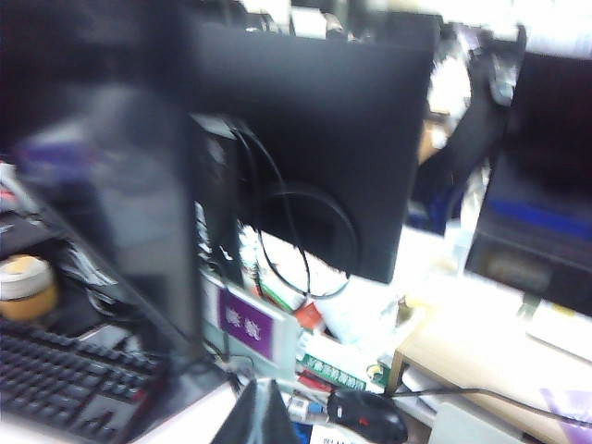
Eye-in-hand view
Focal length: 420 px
Q: How far is the spot at (224,182) from where the picture was taken? Give it in millimeters. Reply in plain English.
A: The camera is 607 millimetres from the spot at (224,182).
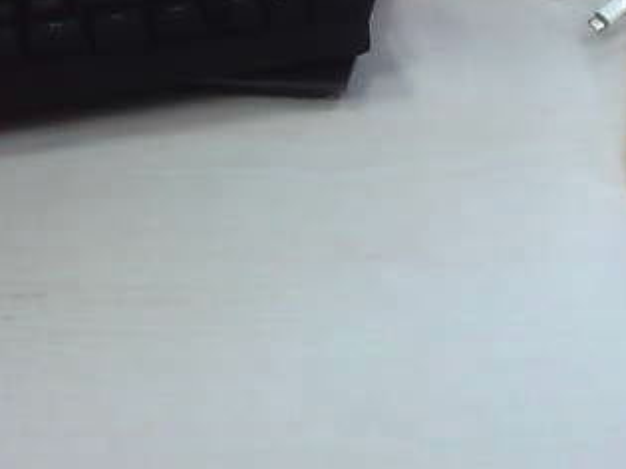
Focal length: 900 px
Q: How far is the spot at (605,275) from where the picture was taken? Give it in millimeters. Reply in plain English.
A: The camera is 312 millimetres from the spot at (605,275).
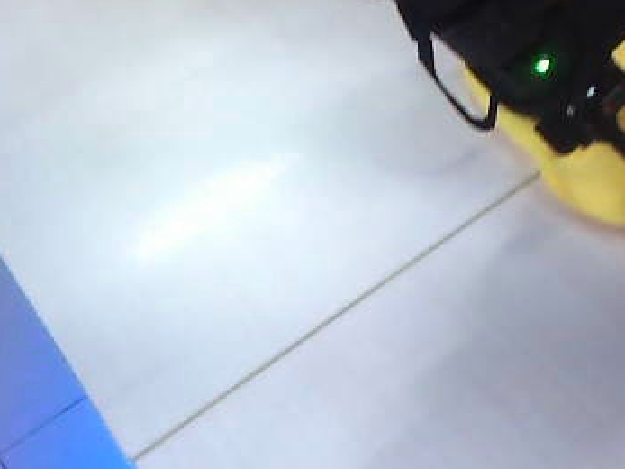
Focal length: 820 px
Q: How far is the spot at (552,80) from where the picture was taken? Give it in millimeters. Reply in plain English.
A: The camera is 439 millimetres from the spot at (552,80).
